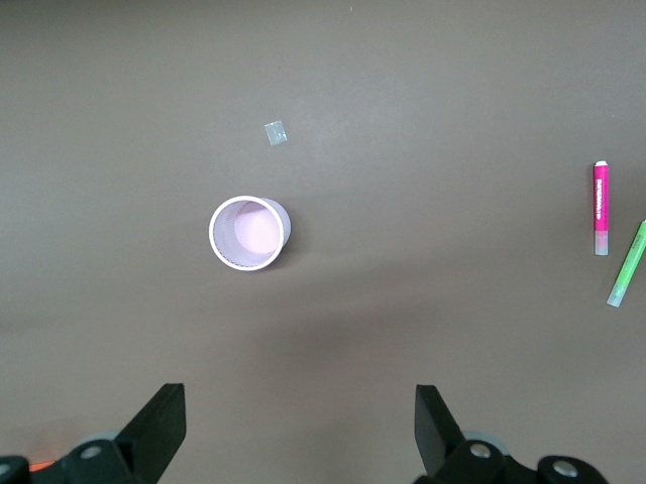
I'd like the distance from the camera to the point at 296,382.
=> 592 millimeters
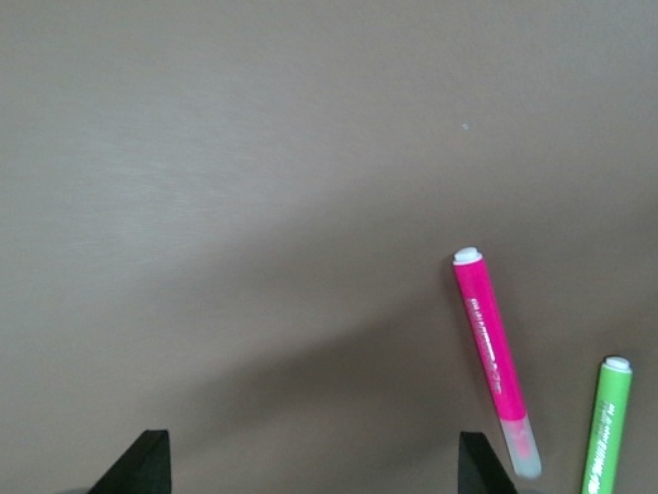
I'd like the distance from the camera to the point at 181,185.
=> 240 millimeters
